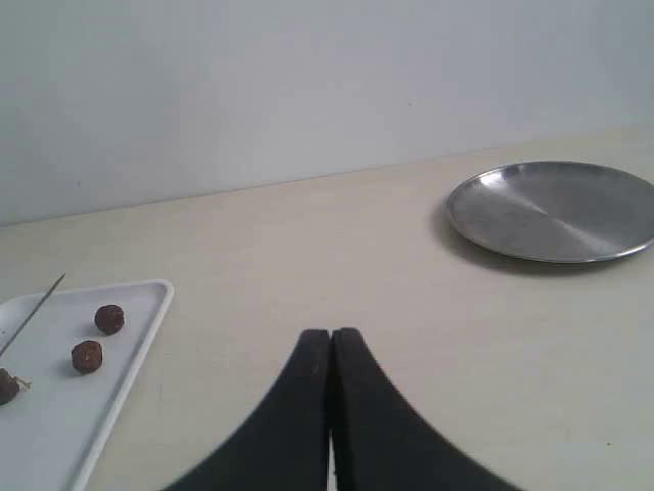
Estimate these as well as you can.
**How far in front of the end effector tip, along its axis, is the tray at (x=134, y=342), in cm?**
27.4 centimeters

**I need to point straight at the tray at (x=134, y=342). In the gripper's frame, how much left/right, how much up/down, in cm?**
left 16.2 centimeters, down 17.1 centimeters

